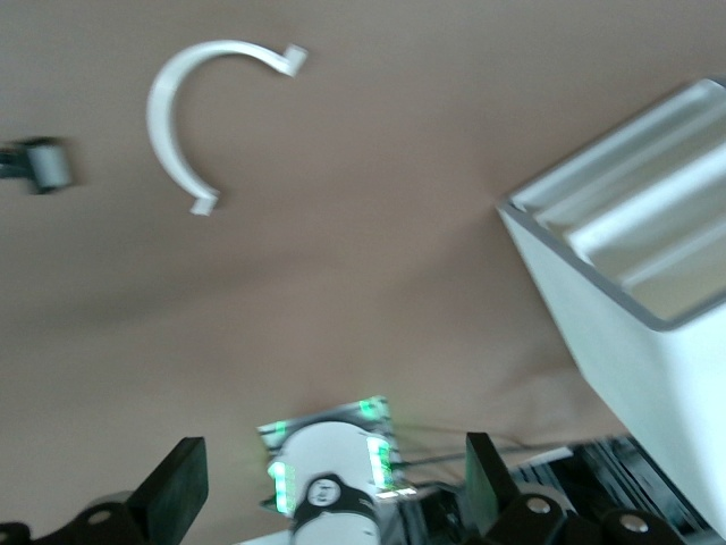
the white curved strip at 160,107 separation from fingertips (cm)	40
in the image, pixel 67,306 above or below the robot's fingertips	above
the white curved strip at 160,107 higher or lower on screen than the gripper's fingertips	higher
